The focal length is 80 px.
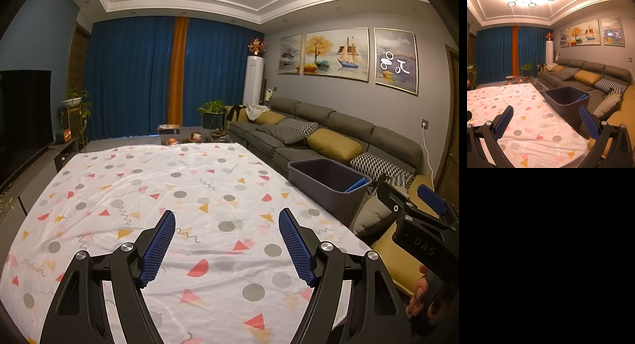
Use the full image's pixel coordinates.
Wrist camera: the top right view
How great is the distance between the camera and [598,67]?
161.2cm

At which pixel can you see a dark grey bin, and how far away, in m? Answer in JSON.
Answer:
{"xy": [566, 99], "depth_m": 0.603}

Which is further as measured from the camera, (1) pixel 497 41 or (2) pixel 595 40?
(1) pixel 497 41

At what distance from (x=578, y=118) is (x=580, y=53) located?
229.1 centimetres

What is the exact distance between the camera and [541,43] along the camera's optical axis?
10.758ft

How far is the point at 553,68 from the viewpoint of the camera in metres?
2.736

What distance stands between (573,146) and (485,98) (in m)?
0.611

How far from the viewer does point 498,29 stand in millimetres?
2184

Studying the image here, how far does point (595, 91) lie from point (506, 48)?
10.931 ft

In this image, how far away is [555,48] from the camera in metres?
3.471

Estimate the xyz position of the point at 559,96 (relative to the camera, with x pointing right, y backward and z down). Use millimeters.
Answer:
(63, -578, 88)

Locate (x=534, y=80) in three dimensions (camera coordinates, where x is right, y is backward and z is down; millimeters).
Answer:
(-371, -1751, -71)

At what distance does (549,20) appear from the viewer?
261.1 centimetres

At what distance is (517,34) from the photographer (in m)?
2.681

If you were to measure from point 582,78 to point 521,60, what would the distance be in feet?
8.329

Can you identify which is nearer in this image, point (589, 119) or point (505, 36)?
point (589, 119)

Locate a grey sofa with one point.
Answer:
(577, 85)

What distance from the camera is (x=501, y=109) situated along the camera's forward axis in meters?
0.360

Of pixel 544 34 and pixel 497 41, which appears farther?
pixel 544 34
